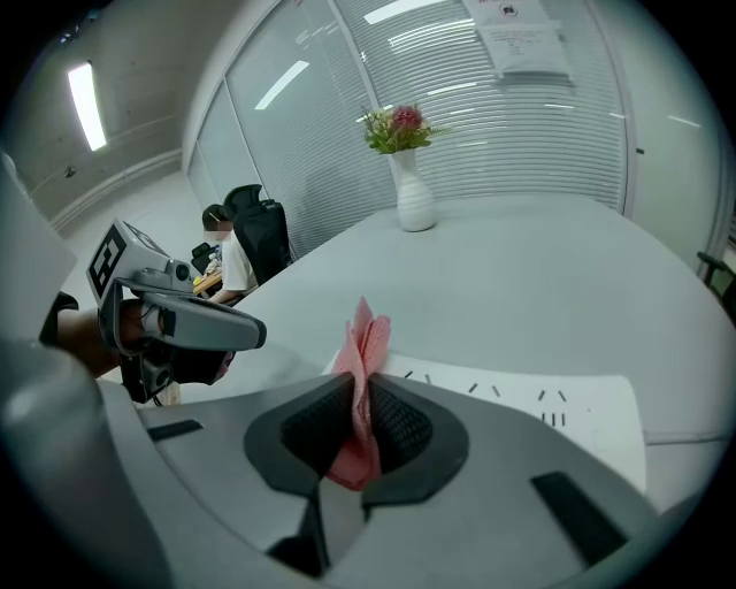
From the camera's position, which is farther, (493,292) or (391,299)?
(391,299)

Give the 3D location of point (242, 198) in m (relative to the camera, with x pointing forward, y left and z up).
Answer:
(0.780, 0.671, 0.498)

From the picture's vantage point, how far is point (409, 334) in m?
0.17

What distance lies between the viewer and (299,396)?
0.07 metres

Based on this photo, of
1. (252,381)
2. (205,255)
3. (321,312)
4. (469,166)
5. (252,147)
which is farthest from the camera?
(205,255)

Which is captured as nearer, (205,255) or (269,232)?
(269,232)

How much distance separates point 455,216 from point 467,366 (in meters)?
0.48

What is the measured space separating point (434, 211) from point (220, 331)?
0.48 metres

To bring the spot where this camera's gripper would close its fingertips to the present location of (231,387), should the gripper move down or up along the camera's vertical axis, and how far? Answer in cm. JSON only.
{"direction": "down", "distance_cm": 7.4}

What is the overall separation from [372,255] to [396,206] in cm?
63.2

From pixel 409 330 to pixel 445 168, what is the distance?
31.18 inches

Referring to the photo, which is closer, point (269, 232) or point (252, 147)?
point (269, 232)

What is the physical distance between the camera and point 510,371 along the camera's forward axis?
10.6 centimetres

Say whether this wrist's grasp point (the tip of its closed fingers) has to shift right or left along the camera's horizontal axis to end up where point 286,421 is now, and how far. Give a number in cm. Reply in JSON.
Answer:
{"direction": "left", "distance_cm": 2.1}

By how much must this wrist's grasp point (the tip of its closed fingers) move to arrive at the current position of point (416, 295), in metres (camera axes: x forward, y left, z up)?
(0.118, -0.077, 0.045)

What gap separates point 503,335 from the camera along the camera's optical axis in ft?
0.44

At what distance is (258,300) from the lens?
1.236 feet

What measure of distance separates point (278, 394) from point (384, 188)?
98.8cm

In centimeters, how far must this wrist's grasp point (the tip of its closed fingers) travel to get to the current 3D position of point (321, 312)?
16.4

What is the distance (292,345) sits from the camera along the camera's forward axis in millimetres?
213

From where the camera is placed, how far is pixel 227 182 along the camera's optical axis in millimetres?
1498

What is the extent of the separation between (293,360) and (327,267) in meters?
0.26

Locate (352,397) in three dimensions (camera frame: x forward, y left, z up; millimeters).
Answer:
(98, 7, -68)

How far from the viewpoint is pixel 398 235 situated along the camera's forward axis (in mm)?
459

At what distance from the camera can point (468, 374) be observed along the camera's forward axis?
11.4cm

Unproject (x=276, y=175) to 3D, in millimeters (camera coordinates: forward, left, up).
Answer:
(1142, 687, 893)

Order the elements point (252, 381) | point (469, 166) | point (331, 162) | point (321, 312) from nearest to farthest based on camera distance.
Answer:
point (252, 381) → point (321, 312) → point (469, 166) → point (331, 162)
